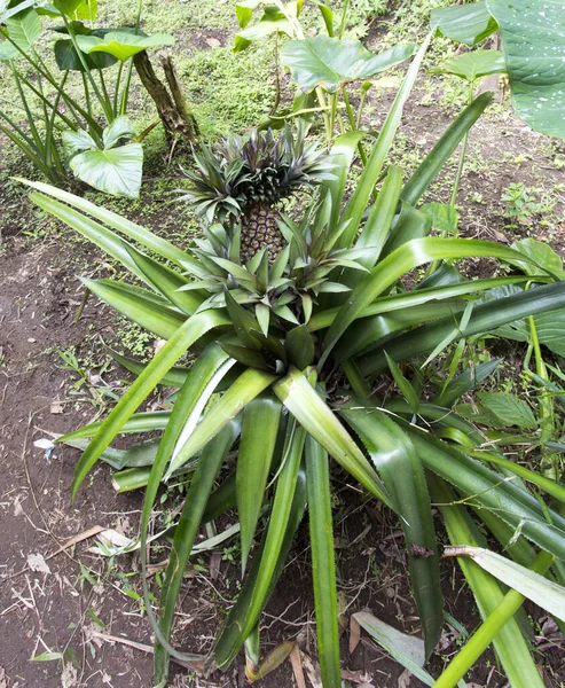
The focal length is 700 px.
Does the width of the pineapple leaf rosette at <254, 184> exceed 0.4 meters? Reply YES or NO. NO
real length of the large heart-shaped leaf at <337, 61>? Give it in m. 0.31 meters end to end.
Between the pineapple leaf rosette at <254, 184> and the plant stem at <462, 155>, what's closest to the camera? Closer: the pineapple leaf rosette
